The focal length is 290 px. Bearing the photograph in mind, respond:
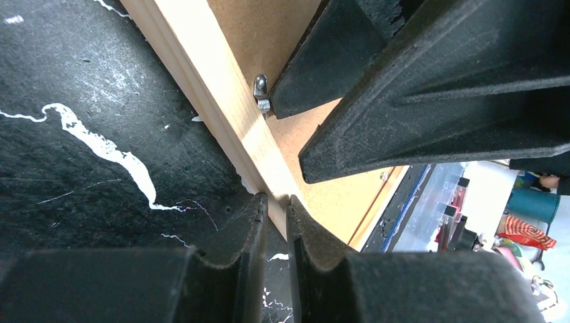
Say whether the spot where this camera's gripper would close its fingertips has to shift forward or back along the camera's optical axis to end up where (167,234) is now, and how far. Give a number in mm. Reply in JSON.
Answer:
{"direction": "back", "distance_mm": 26}

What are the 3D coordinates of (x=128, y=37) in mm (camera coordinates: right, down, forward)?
(-47, -39, 89)

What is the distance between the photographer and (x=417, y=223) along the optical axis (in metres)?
0.562

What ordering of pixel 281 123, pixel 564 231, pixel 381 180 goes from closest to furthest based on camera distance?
pixel 281 123
pixel 381 180
pixel 564 231

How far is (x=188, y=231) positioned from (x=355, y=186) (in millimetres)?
150

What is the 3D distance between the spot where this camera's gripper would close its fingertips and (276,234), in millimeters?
48

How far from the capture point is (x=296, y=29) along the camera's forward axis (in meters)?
0.130

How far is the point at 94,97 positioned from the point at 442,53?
9.7 cm

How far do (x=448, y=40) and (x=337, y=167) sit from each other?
4.3 centimetres

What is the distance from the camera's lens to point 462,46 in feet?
0.228

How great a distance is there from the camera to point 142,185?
0.355ft

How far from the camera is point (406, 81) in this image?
0.073 meters

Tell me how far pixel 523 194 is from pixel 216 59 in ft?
9.330

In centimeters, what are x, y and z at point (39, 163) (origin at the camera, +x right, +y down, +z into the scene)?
(-6.8, 0.0, 8.2)

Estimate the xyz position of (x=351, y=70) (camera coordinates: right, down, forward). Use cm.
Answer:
(3.2, -4.2, 12.9)

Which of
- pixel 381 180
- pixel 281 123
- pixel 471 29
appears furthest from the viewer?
pixel 381 180

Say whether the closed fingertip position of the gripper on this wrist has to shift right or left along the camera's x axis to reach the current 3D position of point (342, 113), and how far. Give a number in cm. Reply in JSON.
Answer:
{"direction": "right", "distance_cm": 2.0}

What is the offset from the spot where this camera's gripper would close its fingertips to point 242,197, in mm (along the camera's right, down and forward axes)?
(-17, 0, 4)

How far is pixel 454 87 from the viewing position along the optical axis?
0.240 ft

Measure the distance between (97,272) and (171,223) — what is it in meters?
0.096

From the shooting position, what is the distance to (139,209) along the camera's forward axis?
11.0cm

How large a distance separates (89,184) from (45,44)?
0.042 meters

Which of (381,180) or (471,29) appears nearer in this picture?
(471,29)

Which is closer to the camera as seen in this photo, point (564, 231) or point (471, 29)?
point (471, 29)

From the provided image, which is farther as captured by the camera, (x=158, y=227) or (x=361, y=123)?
(x=158, y=227)

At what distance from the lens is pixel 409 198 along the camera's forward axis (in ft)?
1.452

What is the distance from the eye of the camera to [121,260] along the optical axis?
0.108 feet
